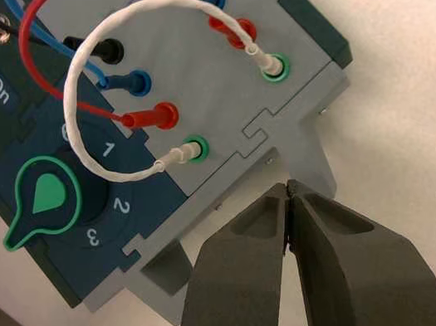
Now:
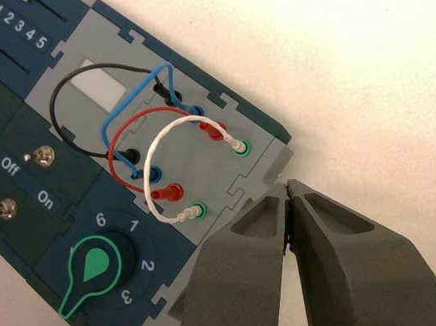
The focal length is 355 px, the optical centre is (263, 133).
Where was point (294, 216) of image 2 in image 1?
on the gripper
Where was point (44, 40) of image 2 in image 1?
out of view
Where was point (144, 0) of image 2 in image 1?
out of view
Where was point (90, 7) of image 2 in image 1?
out of view
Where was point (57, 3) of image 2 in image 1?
out of view
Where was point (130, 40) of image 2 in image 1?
out of view
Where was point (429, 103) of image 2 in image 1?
out of view
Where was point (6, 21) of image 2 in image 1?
out of view
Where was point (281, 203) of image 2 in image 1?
on the gripper
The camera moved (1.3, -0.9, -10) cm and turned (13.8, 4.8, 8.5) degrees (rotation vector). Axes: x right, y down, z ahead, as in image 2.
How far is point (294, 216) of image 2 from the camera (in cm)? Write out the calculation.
In image 1: it moves with the camera, so can't triangulate
Depth by eye ≈ 12.2 cm
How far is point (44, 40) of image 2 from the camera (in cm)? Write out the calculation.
In image 1: out of view, so can't triangulate
Depth by eye ≈ 30.3 cm
